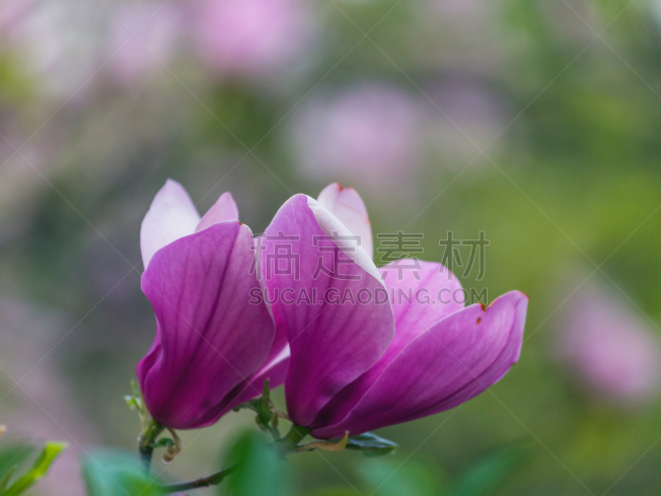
The purple magnolia blossom at pixel column 377, row 325 sits 14.7 inches from the camera.
Of the purple petal at pixel column 322, row 316 and the brown stem at pixel column 164, row 488, the more remote from the camera is the purple petal.
The camera is separated from the point at column 358, row 383 by 15.8 inches.
The point at column 298, row 336 appears at a camera distance of 15.4 inches.
Along the camera's viewing axis, the point at column 284, row 373 is 16.4 inches out.
The image puts the point at column 355, row 308 at a depth of 14.7 inches.
